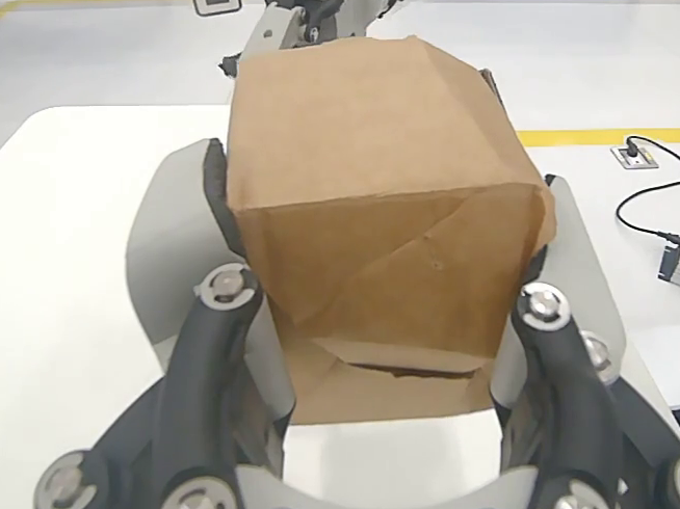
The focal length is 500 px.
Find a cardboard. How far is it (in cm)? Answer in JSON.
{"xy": [392, 206], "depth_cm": 9.9}
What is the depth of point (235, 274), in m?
0.09
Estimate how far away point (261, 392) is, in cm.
9.2
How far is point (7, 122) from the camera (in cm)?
172.7
